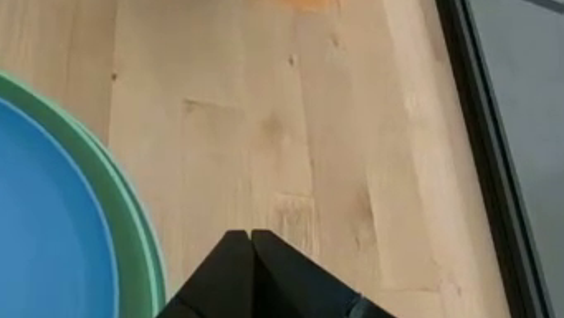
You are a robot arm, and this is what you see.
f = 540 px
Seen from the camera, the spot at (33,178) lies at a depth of 24 centimeters.
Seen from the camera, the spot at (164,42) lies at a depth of 34 centimeters.
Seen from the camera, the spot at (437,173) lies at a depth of 43 centimeters.
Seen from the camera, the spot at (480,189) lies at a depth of 44 centimeters.
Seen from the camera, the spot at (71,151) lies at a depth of 25 centimeters.
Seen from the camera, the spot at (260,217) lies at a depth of 33 centimeters.
